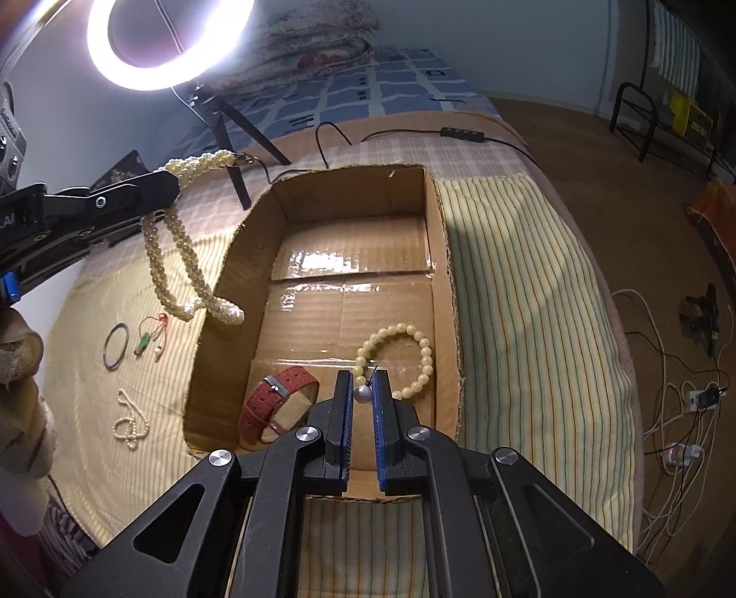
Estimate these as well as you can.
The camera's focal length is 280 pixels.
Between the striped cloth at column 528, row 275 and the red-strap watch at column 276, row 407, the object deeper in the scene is the striped cloth.
